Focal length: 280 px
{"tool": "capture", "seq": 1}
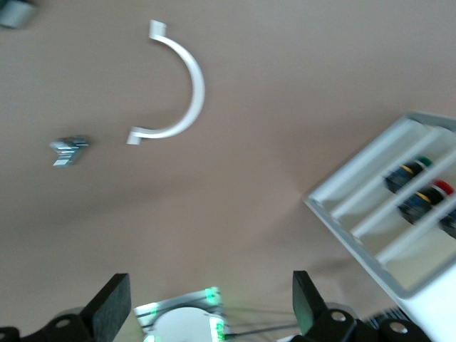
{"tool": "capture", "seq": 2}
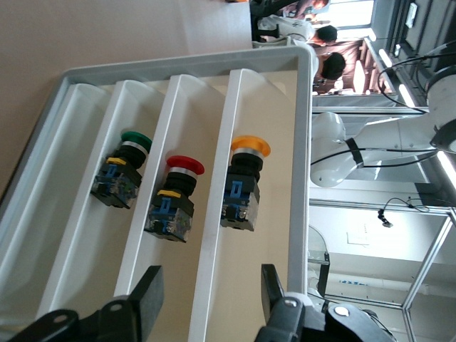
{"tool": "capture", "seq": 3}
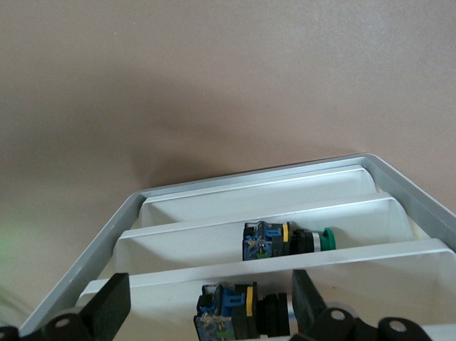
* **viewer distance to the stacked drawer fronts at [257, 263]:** 189 millimeters.
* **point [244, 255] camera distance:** 233 millimeters.
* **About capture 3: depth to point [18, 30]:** 278 millimeters.
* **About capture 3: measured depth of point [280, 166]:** 317 millimeters.
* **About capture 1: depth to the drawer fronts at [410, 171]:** 481 millimeters.
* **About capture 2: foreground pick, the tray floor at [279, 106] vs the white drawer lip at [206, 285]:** The white drawer lip.
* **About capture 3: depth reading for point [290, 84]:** 279 millimeters.
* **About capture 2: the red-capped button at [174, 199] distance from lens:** 245 millimeters.
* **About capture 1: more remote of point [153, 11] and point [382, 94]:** Point [382, 94].
